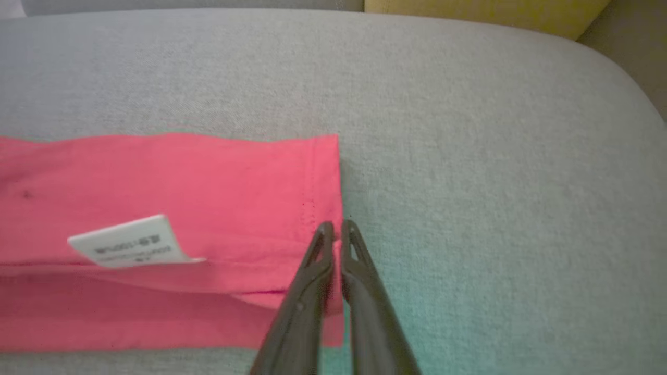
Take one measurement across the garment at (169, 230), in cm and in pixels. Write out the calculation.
Real size ≈ 12.3 cm
Endpoints: (168, 134), (172, 347)
Apparent size = sqrt((172 - 168)^2 + (347 - 134)^2) = 213 px
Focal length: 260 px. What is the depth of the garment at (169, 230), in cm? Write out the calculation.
Depth = focal length * real size / apparent size = 260 * 12.3 / 213 = 15.0 cm
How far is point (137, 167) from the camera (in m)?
0.148
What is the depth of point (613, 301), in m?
0.138
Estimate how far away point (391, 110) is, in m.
0.184
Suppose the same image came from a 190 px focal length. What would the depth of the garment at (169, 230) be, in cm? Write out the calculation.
Depth = focal length * real size / apparent size = 190 * 12.3 / 213 = 11.0 cm
